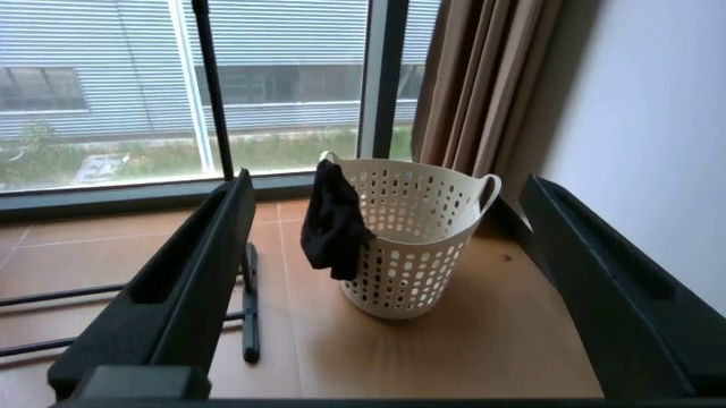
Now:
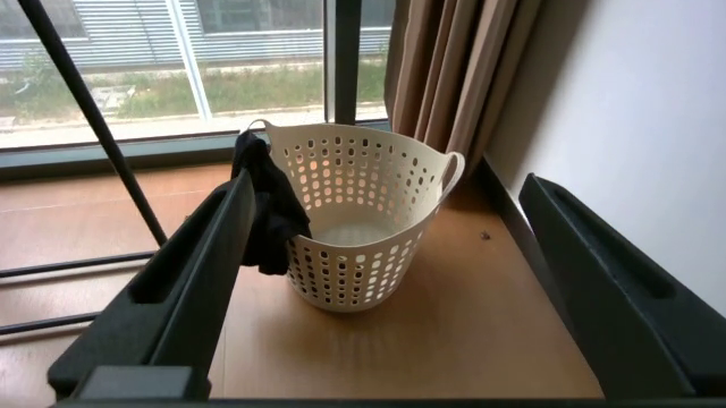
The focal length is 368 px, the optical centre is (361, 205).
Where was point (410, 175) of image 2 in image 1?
[446, 200]
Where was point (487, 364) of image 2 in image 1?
[527, 357]
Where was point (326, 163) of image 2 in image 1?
[373, 193]
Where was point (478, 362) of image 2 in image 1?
[519, 356]
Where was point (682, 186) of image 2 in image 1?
[669, 194]
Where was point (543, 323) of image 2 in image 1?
[570, 325]
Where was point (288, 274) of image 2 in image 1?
[352, 282]
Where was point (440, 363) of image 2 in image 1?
[487, 357]
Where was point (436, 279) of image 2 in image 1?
[471, 291]
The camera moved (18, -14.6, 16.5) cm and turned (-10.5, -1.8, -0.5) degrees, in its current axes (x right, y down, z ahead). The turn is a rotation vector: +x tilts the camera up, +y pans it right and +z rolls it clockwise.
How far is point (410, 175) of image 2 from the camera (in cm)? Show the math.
In image 1: (446, 200)
Lens distortion: small
Without the rotation = (446, 200) rotated by (10.5, 1.8, 0.5) degrees = (460, 132)
Shift in x = 460 - 410 = 50 px
Pixels from centre = 460 - 361 = 99 px
Depth = (focal length × move right - pixels from centre × move ahead) / shift = (368 × 18 - 99 × 16.5) / 50 = (6624 - 1633.5) / 50 = 4990.5 / 50 = 99.8 cm
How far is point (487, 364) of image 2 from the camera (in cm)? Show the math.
In image 1: (527, 357)
Lens distortion: small
Without the rotation = (527, 357) rotated by (10.5, 1.8, 0.5) degrees = (530, 286)
Shift in y = 286 - 364 = -78 px
Pixels from centre = 286 - 205 = 81 px
Depth = (focal length × move down - pixels from centre × move ahead) / shift = (368 × (-14.6) - 81 × 16.5) / (-78) = (-5372.8 - 1336.5) / (-78) = -6709.3 / (-78) = 86.0 cm
